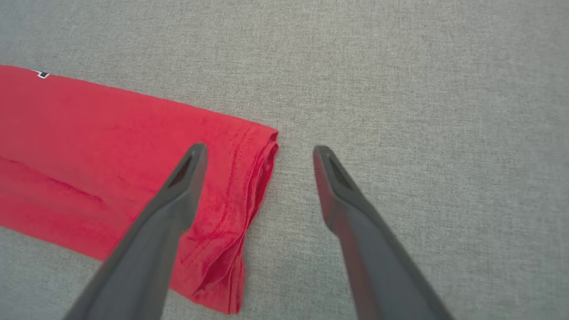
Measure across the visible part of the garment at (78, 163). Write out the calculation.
True size: about 13.5 cm
Opposite edges: (58, 244), (99, 85)
Size in pixels = sqrt((99 - 58)^2 + (244 - 85)^2) = 164 px
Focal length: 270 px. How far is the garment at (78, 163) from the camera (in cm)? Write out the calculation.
Depth = focal length * true size / size in pixels = 270 * 13.5 / 164 = 22.2 cm
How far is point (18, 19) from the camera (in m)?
0.325
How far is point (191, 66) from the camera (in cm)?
23.6
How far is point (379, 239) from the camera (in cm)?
6.8
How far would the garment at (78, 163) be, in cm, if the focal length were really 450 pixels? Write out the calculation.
Depth = focal length * true size / size in pixels = 450 * 13.5 / 164 = 37.0 cm
